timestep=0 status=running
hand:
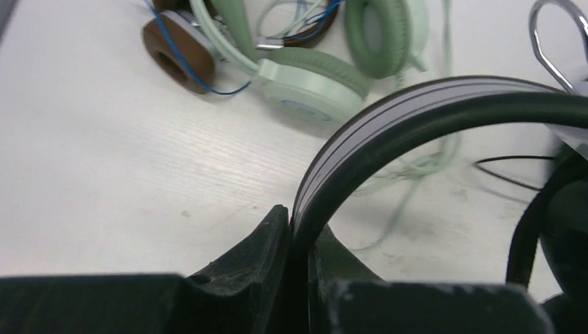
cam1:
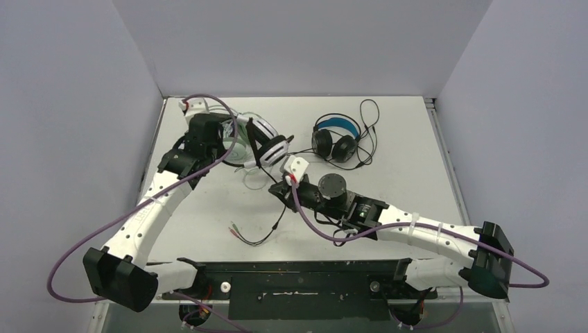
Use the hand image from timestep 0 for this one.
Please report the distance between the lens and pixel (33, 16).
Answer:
roughly 380 millimeters
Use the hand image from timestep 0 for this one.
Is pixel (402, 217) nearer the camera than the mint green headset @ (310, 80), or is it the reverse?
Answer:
the mint green headset @ (310, 80)
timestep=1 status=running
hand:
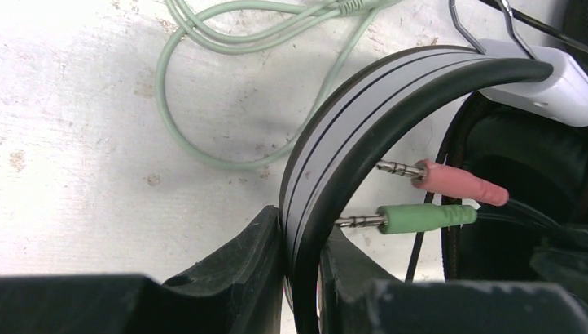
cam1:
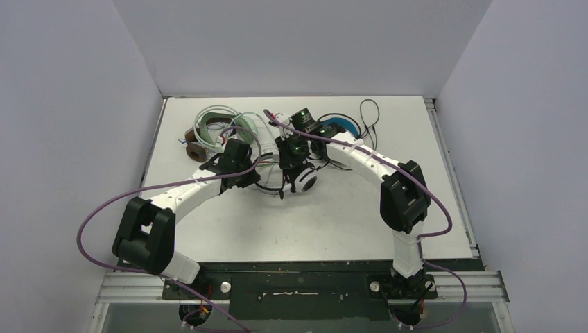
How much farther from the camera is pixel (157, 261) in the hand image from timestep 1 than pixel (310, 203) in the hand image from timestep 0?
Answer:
107 millimeters
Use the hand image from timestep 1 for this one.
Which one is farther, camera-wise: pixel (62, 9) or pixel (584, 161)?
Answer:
pixel (62, 9)
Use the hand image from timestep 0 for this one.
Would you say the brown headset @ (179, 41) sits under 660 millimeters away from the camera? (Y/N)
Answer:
Y
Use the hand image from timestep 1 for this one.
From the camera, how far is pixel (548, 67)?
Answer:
roughly 111 millimeters
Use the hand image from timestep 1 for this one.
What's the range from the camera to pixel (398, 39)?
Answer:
roughly 217 millimeters
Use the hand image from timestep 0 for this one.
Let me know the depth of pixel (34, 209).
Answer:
roughly 359 millimeters
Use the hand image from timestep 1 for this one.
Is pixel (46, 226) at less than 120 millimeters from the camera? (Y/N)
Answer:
N
